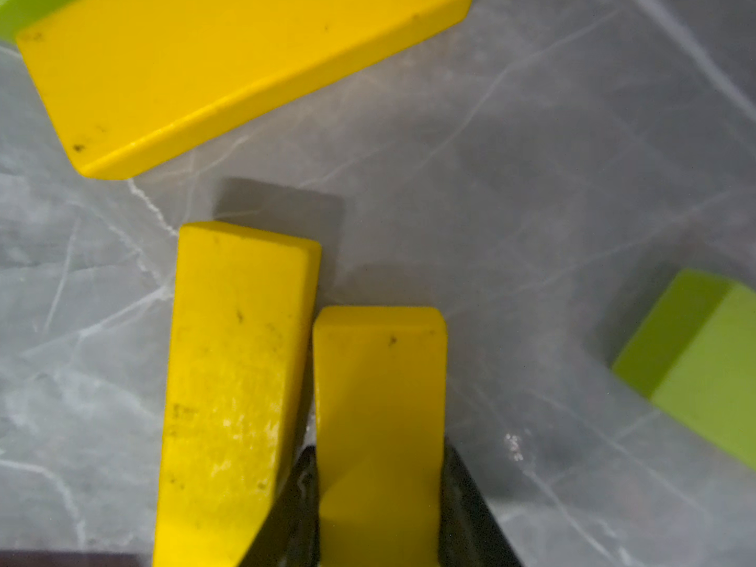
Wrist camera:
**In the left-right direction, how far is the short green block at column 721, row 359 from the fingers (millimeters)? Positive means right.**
76

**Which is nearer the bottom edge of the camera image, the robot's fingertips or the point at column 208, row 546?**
the point at column 208, row 546

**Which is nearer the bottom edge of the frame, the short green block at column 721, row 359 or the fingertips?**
the fingertips

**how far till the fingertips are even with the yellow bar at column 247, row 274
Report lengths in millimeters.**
6

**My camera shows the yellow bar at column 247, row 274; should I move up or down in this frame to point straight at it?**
up

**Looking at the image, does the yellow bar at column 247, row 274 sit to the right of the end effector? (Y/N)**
N

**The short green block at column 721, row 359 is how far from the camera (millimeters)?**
76

